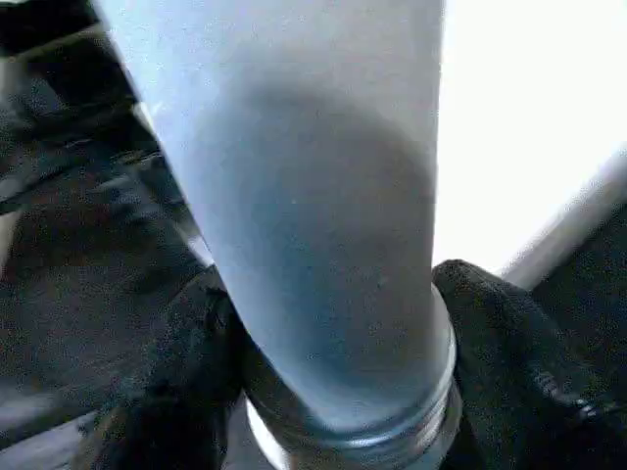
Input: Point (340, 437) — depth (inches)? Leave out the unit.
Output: 3.2
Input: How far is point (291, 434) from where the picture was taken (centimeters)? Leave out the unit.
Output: 8.3
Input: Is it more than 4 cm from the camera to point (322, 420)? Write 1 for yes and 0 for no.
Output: 1
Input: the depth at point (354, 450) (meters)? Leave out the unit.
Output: 0.081
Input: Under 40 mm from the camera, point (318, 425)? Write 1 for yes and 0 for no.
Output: 0
